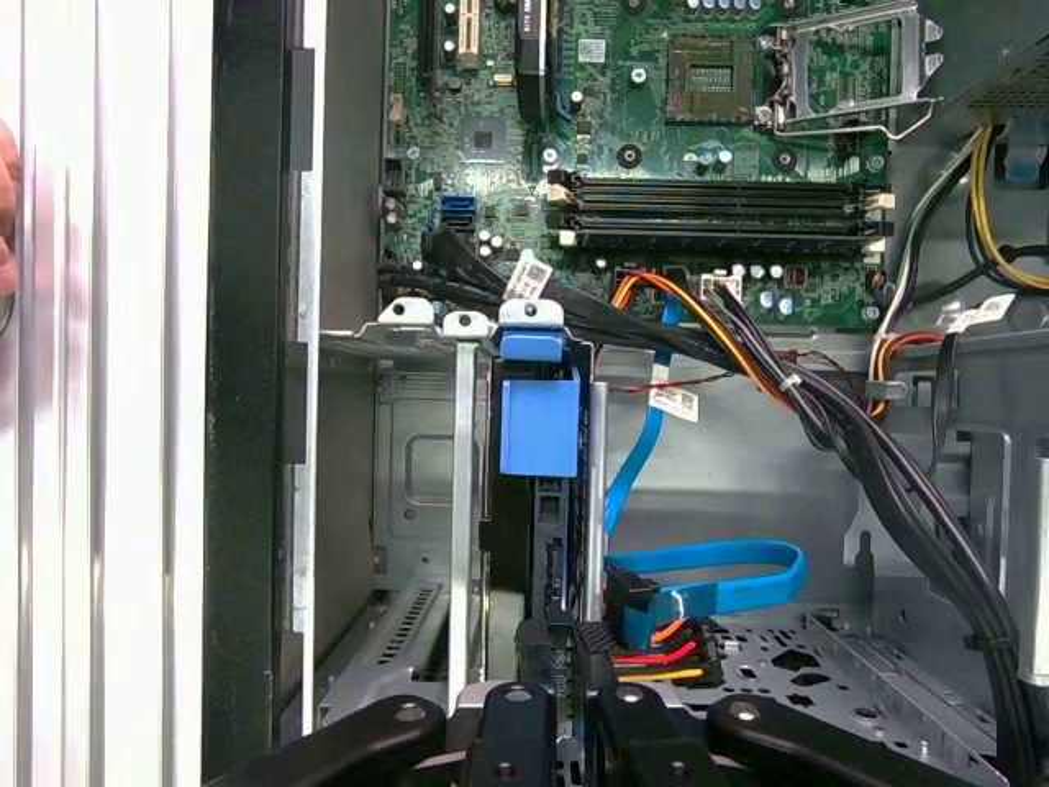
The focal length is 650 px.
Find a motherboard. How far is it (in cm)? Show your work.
Position in the image: (595, 135)
Endpoints: (385, 156), (888, 165)
Apparent span = √((888 - 385)² + (165 - 156)²) = 503 px
Physical span ≈ 24.4 cm
Depth = focal length · physical span / apparent span = 650 · 24.4 / 503 = 31.5 cm
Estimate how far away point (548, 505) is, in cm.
18.4
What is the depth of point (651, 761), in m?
0.087
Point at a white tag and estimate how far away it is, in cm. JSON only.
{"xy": [530, 277], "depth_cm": 24.7}
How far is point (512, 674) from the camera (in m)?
0.184
